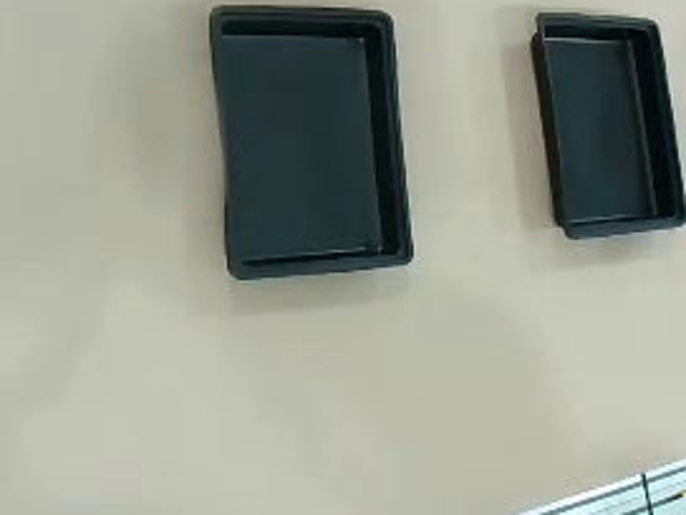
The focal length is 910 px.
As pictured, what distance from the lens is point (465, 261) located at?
0.710 metres

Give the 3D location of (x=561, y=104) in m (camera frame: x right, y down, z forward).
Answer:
(0.185, -0.132, 0.757)

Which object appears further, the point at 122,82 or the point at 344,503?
the point at 344,503

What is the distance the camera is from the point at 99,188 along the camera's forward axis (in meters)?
0.603

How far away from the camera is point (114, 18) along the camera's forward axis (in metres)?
0.614

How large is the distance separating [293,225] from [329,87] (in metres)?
0.109

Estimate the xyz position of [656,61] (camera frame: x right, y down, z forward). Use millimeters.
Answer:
(280, -180, 775)

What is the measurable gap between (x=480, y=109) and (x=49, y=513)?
1.475 ft

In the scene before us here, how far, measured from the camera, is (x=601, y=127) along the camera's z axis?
77.4 centimetres

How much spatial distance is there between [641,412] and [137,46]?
0.524 meters

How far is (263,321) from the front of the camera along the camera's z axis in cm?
64.3

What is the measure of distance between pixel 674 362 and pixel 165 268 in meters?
0.468

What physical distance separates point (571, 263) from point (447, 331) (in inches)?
5.25

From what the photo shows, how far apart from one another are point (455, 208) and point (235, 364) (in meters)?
0.214

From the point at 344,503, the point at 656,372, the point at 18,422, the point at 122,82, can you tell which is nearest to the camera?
the point at 18,422

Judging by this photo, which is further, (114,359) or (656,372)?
(656,372)

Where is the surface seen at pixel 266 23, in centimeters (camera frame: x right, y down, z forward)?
(-5.6, -16.7, 63.7)

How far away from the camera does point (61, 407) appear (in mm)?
582

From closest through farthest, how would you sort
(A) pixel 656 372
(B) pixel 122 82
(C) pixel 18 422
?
(C) pixel 18 422, (B) pixel 122 82, (A) pixel 656 372

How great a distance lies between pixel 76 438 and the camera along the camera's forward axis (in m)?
0.585

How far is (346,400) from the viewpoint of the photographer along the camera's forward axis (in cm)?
66.4

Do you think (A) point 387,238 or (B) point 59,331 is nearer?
(B) point 59,331

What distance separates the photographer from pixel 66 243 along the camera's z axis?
1.941ft
